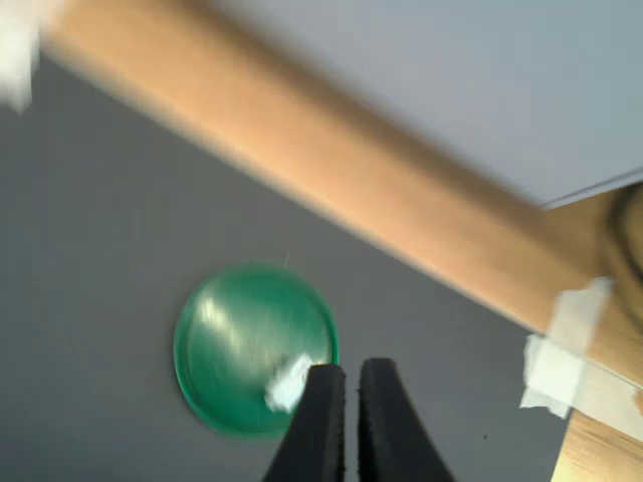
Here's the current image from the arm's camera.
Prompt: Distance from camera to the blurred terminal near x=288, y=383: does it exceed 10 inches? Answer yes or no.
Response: yes

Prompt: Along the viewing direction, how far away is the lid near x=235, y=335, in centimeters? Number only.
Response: 33

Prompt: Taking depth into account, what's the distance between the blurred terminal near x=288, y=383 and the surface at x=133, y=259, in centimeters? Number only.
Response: 10

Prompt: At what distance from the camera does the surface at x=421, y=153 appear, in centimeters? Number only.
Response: 37

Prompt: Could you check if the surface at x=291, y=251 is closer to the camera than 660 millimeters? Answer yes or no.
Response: yes

